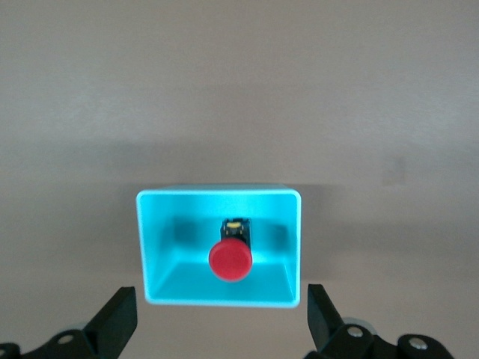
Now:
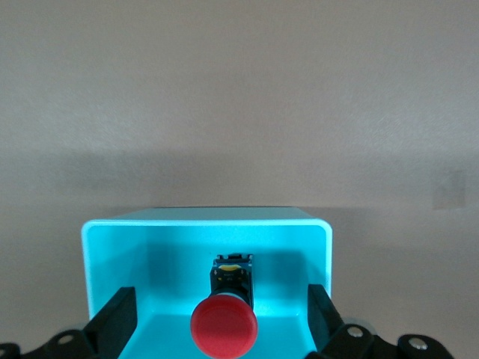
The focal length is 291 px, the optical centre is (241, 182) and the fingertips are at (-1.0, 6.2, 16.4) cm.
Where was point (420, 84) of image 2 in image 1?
[373, 95]
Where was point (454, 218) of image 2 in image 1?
[397, 192]
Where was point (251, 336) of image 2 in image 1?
[248, 266]
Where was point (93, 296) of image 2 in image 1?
[144, 242]
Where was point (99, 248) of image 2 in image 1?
[146, 211]
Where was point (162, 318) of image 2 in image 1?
[184, 265]
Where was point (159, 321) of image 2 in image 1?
[182, 267]
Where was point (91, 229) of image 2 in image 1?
[142, 197]
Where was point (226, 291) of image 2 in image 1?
[232, 238]
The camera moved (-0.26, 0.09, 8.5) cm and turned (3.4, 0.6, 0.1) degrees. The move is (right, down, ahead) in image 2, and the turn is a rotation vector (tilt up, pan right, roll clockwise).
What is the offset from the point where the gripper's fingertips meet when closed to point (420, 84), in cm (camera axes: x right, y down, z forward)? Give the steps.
Match in image 1: (373, 95)
Lens distortion: small
Without the rotation = (373, 95) rotated by (-3.4, -0.6, -0.1) degrees = (367, 114)
Shift in x = 367 - 420 = -53 px
Pixels from centre = 367 - 241 = 126 px
Depth = (focal length * move right - pixels from centre * move ahead) / shift = (291 * (-0.26) - 126 * 8.5) / (-53) = (-75.66 - 1071) / (-53) = -1146.66 / (-53) = 21.6 cm
Right of the camera: about 13.4 cm
Down from the camera: about -7.4 cm
Offset = (right, down, depth) - fingertips = (13.4, -7.4, 21.6) - (-1.0, 6.2, 16.4) = (14.4, -13.6, 5.2) cm
Between the fingers? no
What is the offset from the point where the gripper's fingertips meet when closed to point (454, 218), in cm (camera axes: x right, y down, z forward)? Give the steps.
Match in image 1: (397, 192)
Lens distortion: small
Without the rotation = (397, 192) rotated by (-3.4, -0.6, -0.1) degrees = (394, 209)
Shift in x = 394 - 454 = -60 px
Pixels from centre = 394 - 241 = 153 px
Depth = (focal length * move right - pixels from centre * move ahead) / shift = (291 * (-0.26) - 153 * 8.5) / (-60) = (-75.66 - 1300.5) / (-60) = -1376.16 / (-60) = 22.9 cm
Right of the camera: about 16.9 cm
Down from the camera: about 2.8 cm
Offset = (right, down, depth) - fingertips = (16.9, 2.8, 22.9) - (-1.0, 6.2, 16.4) = (17.9, -3.4, 6.5) cm
Between the fingers? no
